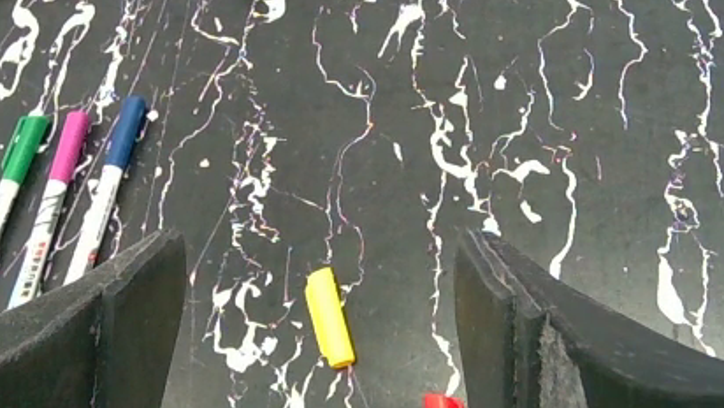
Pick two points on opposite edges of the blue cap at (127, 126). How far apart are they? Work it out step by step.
Actual size ≈ 3.9 cm
Endpoints: (114, 164), (138, 98)
Size in the image = √((138 − 114)² + (164 − 98)²) = 70 px
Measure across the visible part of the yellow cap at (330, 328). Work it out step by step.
Actual size ≈ 4.3 cm
Endpoints: (316, 271), (340, 369)
Size in the image = √((340 − 316)² + (369 − 271)²) = 101 px
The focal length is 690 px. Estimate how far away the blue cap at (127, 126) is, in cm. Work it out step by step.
Depth = focal length × actual size ÷ size in the image = 690 × 3.9 ÷ 70 = 38.4 cm
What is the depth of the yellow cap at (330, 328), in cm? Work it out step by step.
Depth = focal length × actual size ÷ size in the image = 690 × 4.3 ÷ 101 = 29.4 cm
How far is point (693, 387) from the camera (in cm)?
6.1
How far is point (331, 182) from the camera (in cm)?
33.5
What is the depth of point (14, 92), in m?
0.418
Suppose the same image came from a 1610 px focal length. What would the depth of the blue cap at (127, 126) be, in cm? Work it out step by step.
Depth = focal length × actual size ÷ size in the image = 1610 × 3.9 ÷ 70 = 89.7 cm
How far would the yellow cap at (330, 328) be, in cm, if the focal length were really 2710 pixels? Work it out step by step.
Depth = focal length × actual size ÷ size in the image = 2710 × 4.3 ÷ 101 = 115.4 cm
